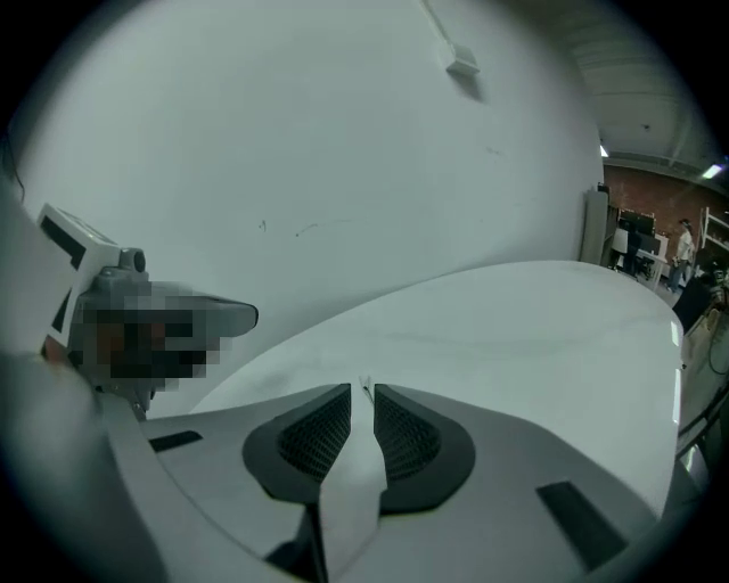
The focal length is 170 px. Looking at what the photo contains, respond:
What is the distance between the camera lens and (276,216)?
0.939ft

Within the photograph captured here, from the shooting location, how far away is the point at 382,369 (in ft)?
0.739

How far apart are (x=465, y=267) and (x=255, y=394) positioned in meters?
0.547

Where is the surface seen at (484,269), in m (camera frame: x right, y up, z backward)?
(0.341, 0.084, -0.415)

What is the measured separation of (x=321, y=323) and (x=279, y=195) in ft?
0.860

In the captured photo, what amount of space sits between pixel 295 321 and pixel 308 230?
0.201 meters

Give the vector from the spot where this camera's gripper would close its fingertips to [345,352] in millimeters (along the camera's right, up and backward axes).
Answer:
(-17, -30, -161)

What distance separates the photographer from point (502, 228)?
0.409 meters

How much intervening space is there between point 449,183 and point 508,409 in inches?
17.04

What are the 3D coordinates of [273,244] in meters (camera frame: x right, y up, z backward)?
(-0.168, 0.107, -0.305)

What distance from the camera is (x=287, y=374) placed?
0.248 m

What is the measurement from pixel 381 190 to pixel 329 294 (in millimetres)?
241

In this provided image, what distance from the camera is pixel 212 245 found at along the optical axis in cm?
27.2

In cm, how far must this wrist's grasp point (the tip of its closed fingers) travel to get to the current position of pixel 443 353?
17.0

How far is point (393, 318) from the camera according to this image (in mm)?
318

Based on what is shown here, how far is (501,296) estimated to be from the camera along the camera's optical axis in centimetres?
30.0

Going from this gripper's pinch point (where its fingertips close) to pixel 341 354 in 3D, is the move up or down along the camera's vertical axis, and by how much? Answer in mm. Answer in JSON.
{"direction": "down", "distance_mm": 34}

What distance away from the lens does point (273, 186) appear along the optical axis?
10.33 inches

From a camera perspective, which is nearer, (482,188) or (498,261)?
(482,188)

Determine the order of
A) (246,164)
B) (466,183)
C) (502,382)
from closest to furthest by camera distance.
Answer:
(502,382) → (246,164) → (466,183)

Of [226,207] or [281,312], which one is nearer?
[226,207]

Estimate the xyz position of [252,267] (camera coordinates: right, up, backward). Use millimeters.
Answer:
(-217, 66, -311)

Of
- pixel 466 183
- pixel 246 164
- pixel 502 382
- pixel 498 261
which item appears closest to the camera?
pixel 502 382

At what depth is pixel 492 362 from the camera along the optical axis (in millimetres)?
187

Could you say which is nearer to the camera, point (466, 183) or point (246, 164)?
point (246, 164)

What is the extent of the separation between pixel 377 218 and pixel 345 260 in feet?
0.356

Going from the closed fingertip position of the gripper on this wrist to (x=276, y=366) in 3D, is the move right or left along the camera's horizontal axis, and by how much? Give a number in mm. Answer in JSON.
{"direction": "left", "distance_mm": 137}
